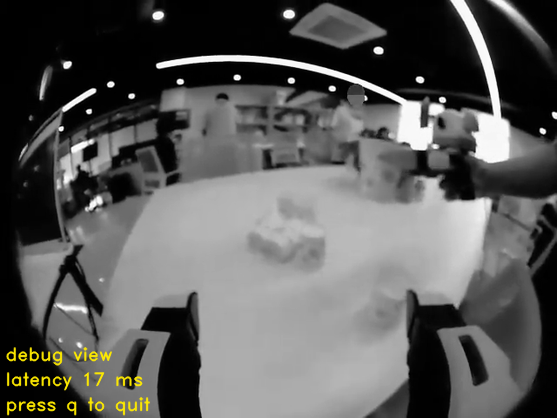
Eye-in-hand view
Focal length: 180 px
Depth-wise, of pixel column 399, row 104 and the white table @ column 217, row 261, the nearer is the white table @ column 217, row 261.
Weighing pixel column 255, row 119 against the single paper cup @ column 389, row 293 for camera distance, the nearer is the single paper cup @ column 389, row 293.
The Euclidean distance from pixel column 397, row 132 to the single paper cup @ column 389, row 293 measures 6.429 m.
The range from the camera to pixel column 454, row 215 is 0.650 m.
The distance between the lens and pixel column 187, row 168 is 0.943 m.
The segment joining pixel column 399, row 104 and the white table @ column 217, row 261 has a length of 6.714 m.
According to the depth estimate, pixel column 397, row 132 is 5.040 m from the camera.
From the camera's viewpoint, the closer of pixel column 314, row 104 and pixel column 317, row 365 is pixel column 317, row 365.
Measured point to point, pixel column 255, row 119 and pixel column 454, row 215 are 5.226 m apart.
